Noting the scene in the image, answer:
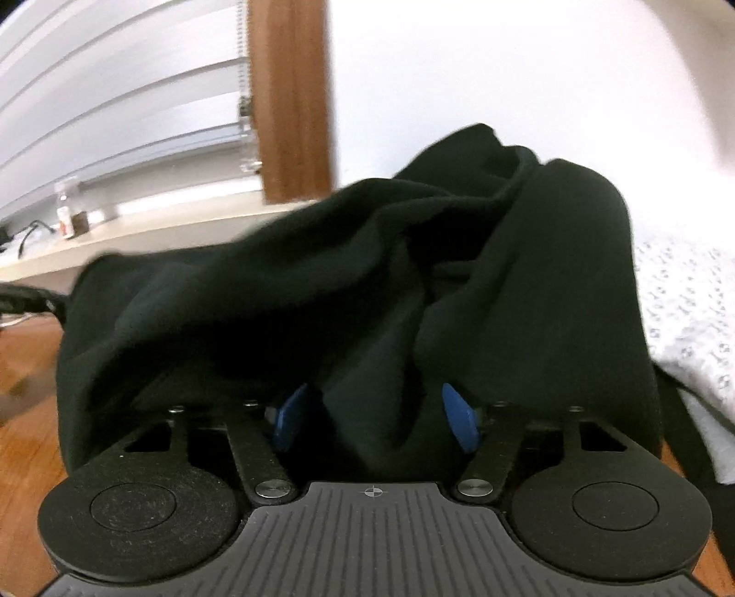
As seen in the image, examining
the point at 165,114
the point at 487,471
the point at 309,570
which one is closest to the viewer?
the point at 309,570

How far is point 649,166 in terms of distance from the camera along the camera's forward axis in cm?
29.9

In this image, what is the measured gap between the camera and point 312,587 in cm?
3.5

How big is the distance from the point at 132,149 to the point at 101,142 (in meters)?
0.06

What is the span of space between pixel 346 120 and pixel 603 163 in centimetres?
29.4

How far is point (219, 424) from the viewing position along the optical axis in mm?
79

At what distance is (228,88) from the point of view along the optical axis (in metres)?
0.34

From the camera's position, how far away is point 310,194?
1.041 ft

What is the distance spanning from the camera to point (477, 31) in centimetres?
24.7

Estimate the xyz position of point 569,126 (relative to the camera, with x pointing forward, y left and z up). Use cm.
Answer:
(29.0, -21.5, 19.9)

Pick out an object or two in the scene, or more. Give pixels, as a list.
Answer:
- small clear bottle (64, 209)
- white patterned cloth (684, 331)
- garment (367, 285)

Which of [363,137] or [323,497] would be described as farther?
[363,137]

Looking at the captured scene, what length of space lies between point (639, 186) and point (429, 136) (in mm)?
279

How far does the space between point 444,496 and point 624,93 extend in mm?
453

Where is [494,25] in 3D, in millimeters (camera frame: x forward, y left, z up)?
(241, -124, 286)

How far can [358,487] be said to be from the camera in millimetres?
59

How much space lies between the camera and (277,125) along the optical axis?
278 millimetres

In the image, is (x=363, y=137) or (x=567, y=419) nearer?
(x=567, y=419)
